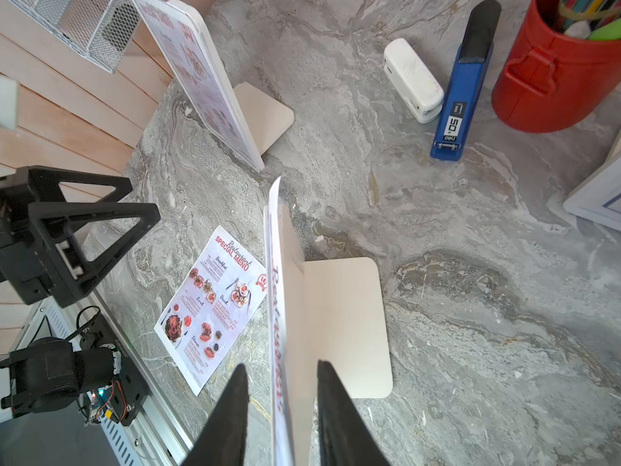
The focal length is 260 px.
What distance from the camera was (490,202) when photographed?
313 mm

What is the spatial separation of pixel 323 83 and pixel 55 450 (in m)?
0.79

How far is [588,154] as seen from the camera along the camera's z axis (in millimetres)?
295

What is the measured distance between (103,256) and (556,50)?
38.0 cm

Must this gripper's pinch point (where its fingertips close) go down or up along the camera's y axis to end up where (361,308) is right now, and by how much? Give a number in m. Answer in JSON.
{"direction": "down", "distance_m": 0.038}

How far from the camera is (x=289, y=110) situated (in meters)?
0.43

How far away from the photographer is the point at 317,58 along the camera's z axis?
0.43m

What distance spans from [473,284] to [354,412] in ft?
0.93

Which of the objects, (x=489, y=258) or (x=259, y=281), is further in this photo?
(x=259, y=281)

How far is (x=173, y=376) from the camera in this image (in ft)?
1.32

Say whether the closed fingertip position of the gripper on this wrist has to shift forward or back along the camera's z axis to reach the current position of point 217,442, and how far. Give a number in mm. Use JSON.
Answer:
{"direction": "back", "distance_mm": 35}

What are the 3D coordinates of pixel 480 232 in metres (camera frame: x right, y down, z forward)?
(0.187, -0.001, 0.311)

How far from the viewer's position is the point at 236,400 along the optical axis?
74 millimetres

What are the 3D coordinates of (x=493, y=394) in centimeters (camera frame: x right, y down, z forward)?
(17.9, 14.9, 28.0)

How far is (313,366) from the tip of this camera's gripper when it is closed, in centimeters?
24.0

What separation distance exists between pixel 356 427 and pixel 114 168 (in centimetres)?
70.8

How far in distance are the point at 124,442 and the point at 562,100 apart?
0.71 meters

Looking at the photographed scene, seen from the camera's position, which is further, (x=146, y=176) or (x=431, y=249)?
(x=146, y=176)

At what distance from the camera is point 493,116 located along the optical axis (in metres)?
0.33

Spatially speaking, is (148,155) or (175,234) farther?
(148,155)

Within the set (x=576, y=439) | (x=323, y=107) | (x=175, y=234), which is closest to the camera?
(x=576, y=439)

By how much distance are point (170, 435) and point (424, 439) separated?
0.36m

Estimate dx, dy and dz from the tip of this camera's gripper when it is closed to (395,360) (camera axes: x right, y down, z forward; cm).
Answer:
(10.4, 8.7, 21.6)

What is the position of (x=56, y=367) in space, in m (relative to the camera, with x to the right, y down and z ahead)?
(-0.352, 0.174, 0.327)

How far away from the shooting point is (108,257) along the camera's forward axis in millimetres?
178

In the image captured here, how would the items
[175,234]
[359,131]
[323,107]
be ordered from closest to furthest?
[359,131] < [323,107] < [175,234]

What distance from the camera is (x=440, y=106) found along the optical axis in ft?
1.10
